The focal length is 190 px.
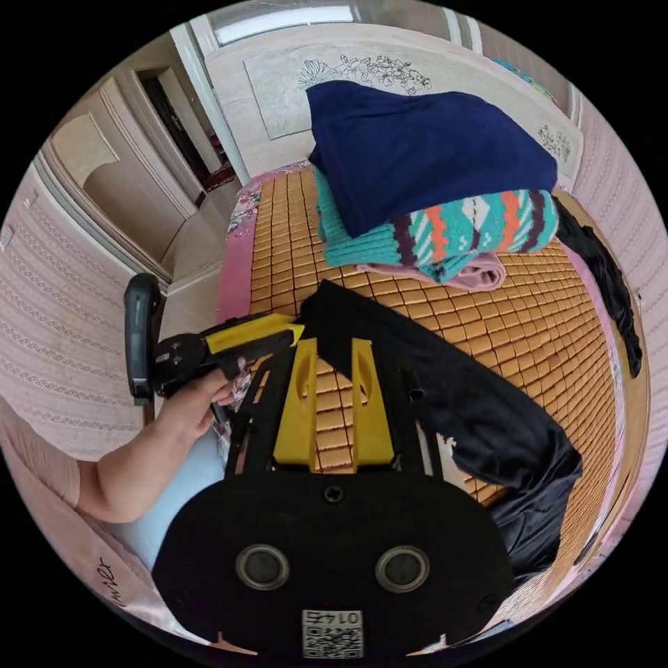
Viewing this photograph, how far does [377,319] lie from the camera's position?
0.356 meters

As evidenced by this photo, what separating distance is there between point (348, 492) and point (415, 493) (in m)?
0.019

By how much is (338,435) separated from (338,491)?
0.946 ft

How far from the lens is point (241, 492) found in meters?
0.042

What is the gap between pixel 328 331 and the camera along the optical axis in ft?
1.206

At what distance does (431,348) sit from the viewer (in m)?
0.312

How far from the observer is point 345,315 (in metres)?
0.370

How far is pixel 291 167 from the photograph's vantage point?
579mm

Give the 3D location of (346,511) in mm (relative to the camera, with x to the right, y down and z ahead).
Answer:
(3, 45, 39)

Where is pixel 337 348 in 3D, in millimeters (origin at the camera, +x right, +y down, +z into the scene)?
(6, 17, 357)

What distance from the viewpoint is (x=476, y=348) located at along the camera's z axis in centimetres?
31.3

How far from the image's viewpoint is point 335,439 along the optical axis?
30.6cm

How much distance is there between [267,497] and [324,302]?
361 mm

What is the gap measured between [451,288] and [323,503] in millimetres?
425

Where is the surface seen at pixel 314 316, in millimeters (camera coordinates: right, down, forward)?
(-41, -44, 379)

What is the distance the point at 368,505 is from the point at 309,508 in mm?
16

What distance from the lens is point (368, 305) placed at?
365 millimetres
